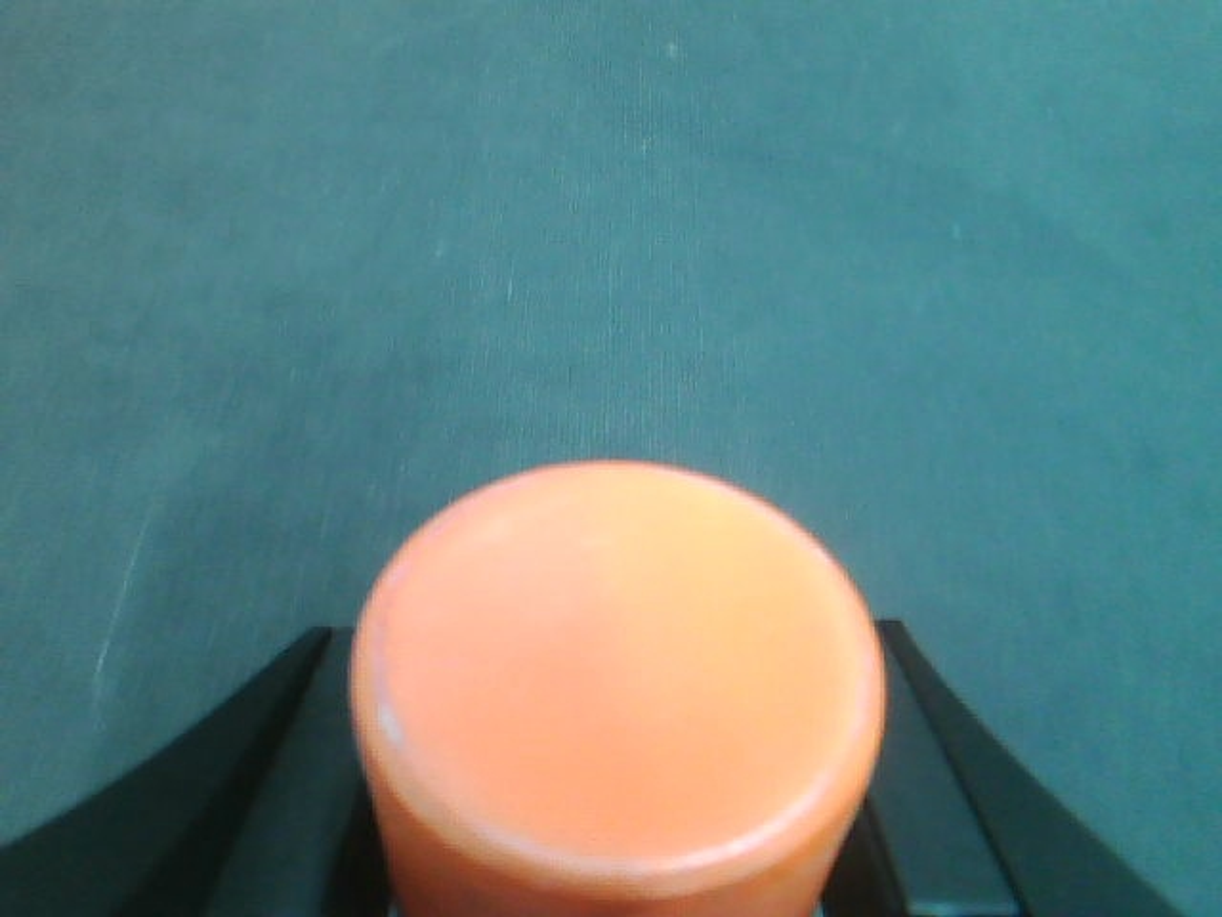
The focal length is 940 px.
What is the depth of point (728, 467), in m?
0.364
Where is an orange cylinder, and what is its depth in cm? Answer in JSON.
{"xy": [617, 669], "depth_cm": 7.8}
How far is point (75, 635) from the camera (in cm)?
31.9
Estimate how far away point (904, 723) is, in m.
0.089
